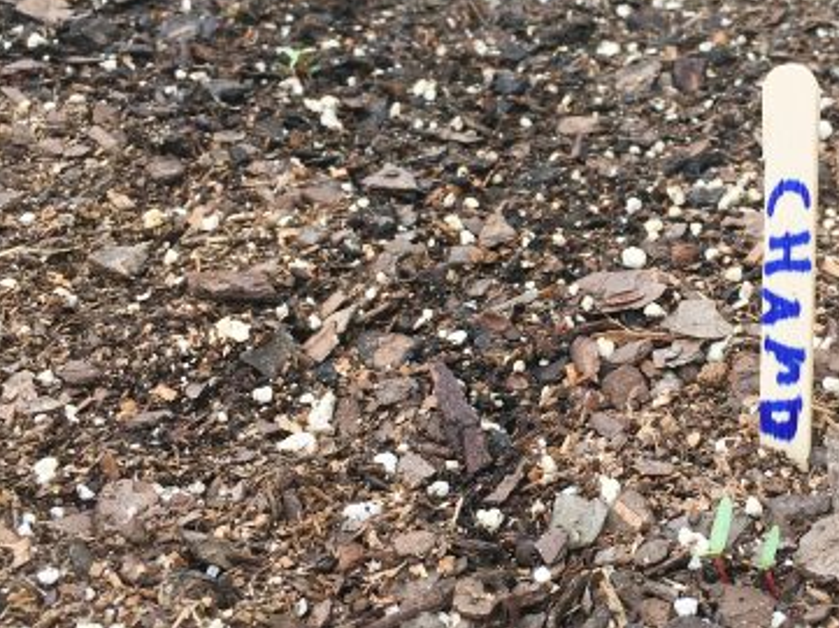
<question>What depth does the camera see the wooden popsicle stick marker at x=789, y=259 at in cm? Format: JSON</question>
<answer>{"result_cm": 54.9}</answer>
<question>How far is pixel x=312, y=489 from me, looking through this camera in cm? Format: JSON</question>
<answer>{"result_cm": 57.6}</answer>
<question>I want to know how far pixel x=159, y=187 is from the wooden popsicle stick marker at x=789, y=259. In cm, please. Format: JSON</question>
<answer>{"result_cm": 18.0}</answer>
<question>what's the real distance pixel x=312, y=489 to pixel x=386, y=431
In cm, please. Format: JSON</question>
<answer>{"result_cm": 2.3}</answer>
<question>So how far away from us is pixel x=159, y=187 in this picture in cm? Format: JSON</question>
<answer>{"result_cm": 64.7}</answer>
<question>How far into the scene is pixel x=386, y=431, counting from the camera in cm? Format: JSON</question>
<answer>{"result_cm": 58.7}</answer>
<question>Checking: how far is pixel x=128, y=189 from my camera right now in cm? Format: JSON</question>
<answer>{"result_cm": 64.5}</answer>
